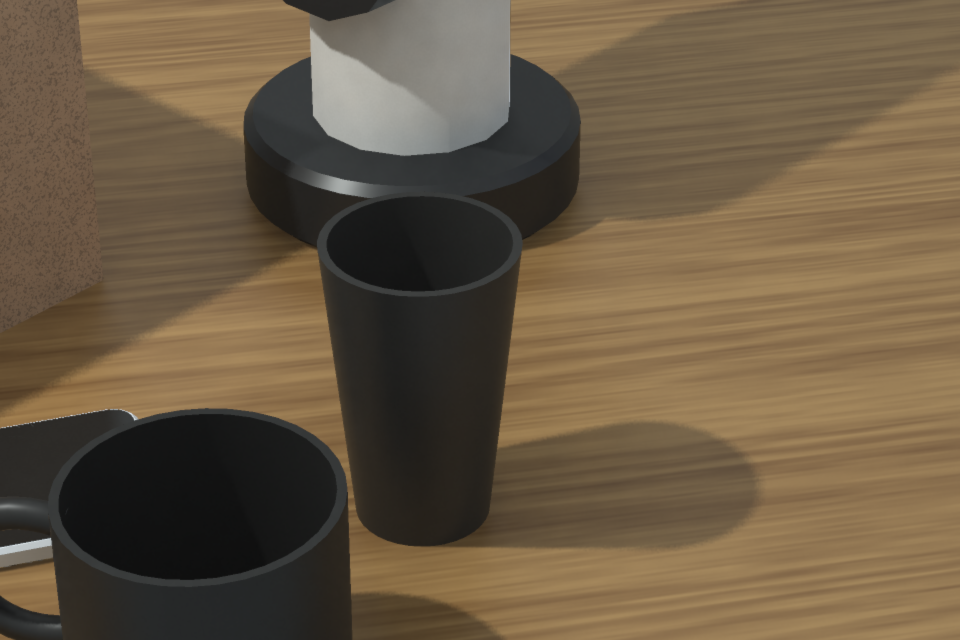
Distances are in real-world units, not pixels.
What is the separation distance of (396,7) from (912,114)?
0.872 ft

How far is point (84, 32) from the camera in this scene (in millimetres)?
1125

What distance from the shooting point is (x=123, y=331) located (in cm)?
90.6

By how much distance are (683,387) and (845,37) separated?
30.9 centimetres

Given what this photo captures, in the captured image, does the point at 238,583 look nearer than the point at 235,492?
Yes

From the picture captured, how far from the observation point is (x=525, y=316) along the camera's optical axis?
916 millimetres

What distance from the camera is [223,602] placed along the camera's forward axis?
26.08 inches

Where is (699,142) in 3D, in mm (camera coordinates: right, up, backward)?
(95, 77, -1035)

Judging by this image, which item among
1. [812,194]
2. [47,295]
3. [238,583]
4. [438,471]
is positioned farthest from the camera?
[812,194]

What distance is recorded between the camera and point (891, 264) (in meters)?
0.95

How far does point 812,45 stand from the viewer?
3.662 ft

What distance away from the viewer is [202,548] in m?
0.76

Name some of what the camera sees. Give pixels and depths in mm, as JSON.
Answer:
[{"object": "cup", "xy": [421, 356], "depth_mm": 746}]

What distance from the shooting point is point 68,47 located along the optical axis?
0.88m

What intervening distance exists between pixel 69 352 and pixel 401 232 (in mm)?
170

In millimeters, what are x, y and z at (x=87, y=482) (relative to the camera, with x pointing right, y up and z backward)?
(-117, -49, -715)

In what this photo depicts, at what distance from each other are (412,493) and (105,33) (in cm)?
42.2

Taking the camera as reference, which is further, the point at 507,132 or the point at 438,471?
the point at 507,132
